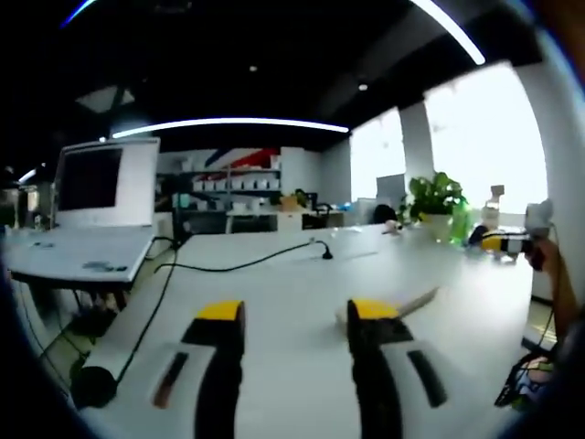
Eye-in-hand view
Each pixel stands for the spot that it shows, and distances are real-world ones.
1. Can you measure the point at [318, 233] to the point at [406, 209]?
The distance from the point at [318, 233] to the point at [406, 209] is 0.513 metres.
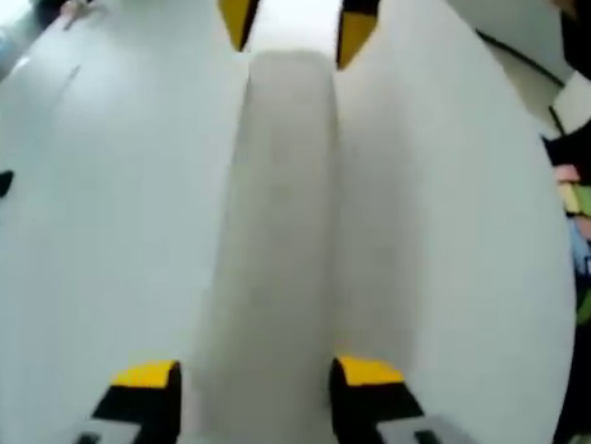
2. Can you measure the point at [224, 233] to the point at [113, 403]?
The distance from the point at [224, 233] to the point at [113, 403] is 0.102 metres.
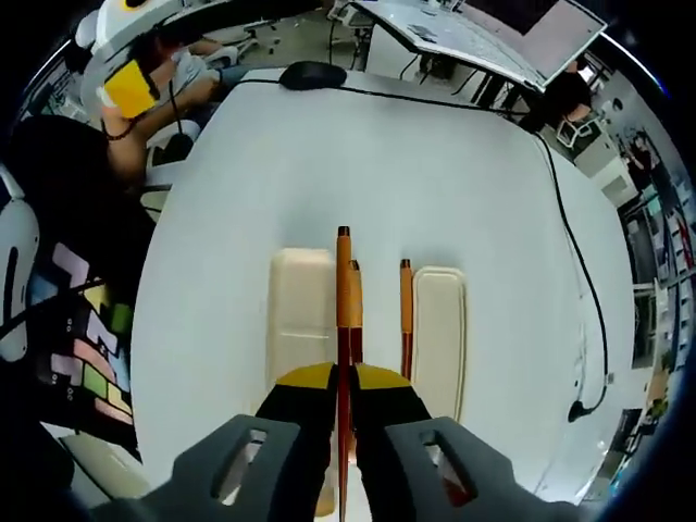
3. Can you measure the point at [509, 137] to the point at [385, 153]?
The distance from the point at [509, 137] to the point at [385, 153] is 0.274 metres.
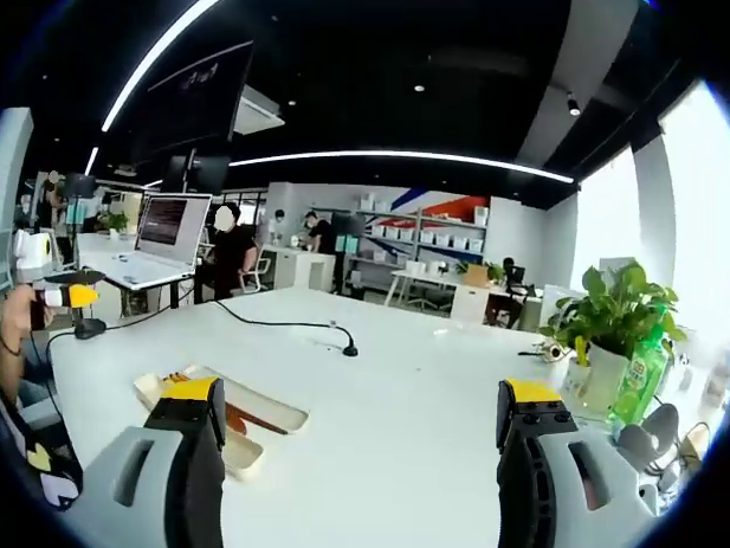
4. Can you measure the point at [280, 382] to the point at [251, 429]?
The distance from the point at [280, 382] to the point at [251, 429] is 0.136 metres.
